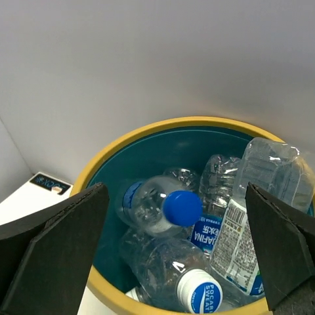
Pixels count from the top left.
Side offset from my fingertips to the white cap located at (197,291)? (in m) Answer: right by 0.014 m
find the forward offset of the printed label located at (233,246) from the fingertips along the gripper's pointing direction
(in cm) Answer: 0.8 cm
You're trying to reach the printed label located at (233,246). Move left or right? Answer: right
